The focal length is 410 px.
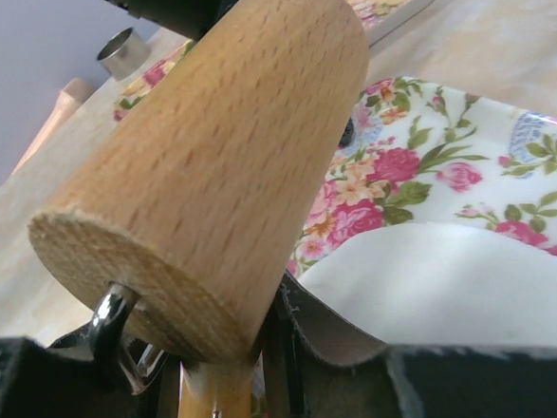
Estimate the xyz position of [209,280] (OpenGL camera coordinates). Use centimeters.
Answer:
(-1.2, -1.3, -7.2)

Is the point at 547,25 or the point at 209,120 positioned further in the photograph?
the point at 547,25

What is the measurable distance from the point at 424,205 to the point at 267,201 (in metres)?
0.139

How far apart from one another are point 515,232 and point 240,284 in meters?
0.144

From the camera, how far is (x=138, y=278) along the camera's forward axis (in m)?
0.074

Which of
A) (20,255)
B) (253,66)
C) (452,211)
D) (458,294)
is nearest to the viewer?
(253,66)

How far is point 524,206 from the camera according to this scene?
18.2 cm

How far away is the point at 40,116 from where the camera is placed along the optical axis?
593mm

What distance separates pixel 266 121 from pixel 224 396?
0.068 meters

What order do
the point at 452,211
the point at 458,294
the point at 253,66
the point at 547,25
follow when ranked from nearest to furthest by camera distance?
the point at 253,66, the point at 458,294, the point at 452,211, the point at 547,25

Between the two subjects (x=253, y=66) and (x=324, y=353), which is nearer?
(x=324, y=353)

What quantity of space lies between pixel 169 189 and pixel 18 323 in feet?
1.062

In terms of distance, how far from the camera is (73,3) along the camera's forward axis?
1.868ft

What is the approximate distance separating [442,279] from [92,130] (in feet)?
1.474

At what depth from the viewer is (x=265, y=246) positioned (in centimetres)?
8.4

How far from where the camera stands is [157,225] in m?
0.069

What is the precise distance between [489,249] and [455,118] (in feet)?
0.286

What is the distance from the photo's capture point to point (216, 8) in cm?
19.5

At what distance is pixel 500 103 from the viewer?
0.683 feet

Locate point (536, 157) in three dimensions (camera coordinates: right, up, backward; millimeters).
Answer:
(115, 23, -194)

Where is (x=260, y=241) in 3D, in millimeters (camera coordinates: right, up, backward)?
(-4, -7, -83)

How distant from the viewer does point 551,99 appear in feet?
0.693

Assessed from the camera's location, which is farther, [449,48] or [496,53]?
[449,48]
